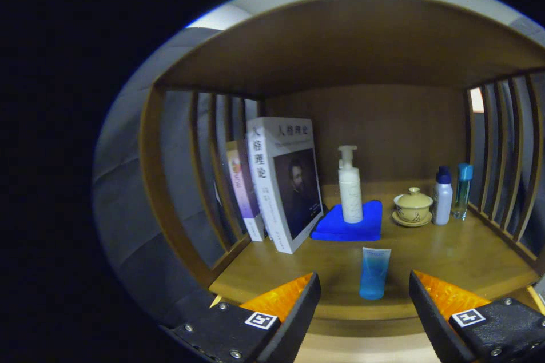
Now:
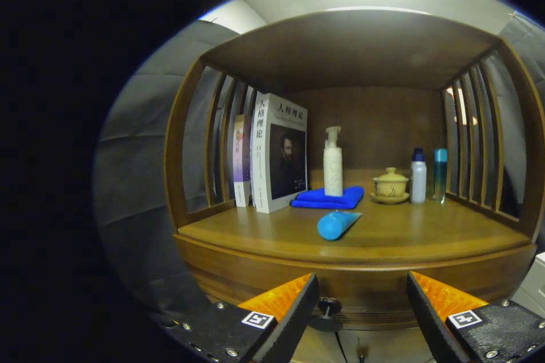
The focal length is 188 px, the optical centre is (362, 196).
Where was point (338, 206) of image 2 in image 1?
[363, 239]
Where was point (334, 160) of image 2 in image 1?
[352, 184]
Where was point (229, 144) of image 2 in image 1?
[226, 177]
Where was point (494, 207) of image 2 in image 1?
[516, 238]
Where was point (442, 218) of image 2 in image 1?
[468, 251]
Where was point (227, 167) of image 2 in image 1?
[231, 202]
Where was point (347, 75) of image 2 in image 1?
[355, 74]
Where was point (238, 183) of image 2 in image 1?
[248, 219]
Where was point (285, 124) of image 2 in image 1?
[289, 149]
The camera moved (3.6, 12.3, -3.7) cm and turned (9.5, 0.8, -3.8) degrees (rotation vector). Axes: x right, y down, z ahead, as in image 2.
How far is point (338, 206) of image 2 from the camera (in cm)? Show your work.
Match in image 1: (363, 239)
Lens distortion: too large to triangulate
Estimated depth ≈ 35.9 cm
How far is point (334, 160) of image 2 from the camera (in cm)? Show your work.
Match in image 1: (352, 184)
Lens distortion: too large to triangulate
Estimated depth ≈ 39.6 cm
